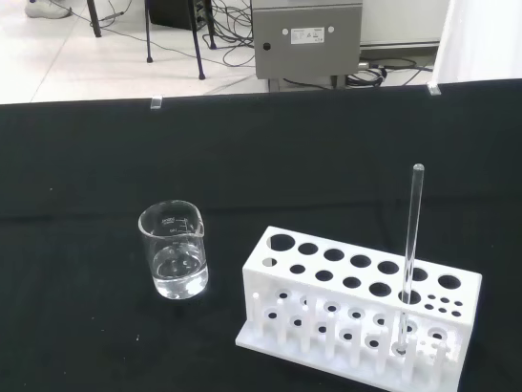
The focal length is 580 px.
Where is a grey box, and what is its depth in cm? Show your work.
Position in the image: (308, 39)
Edges: (255, 39), (359, 39)
Span in the image = 359 − 255 = 104 px
True span ≈ 44.8 cm
Distance = focal length × true span / span in the image = 580 × 44.8 / 104 = 249.8 cm
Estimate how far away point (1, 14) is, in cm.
346.3
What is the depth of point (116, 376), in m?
0.602
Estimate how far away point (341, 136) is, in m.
0.947
